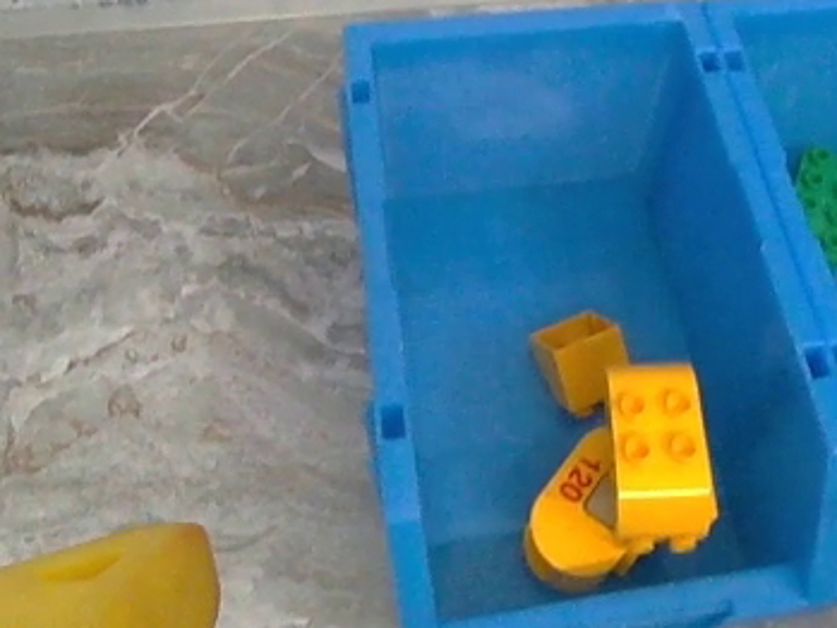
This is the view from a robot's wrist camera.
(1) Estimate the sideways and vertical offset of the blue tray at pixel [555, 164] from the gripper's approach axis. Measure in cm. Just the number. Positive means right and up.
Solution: 0.6, -10.5
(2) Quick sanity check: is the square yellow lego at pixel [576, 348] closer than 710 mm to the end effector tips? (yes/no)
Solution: yes
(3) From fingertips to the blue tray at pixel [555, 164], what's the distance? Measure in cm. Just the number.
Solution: 37.9
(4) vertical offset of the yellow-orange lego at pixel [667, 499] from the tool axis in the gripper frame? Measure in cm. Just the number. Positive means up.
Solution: -15.0
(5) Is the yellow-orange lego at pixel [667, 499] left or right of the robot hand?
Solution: right
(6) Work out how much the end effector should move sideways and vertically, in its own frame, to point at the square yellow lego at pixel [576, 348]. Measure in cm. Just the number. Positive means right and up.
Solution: 1.4, -15.0
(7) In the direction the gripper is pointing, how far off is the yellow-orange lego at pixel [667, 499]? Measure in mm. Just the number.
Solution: 177
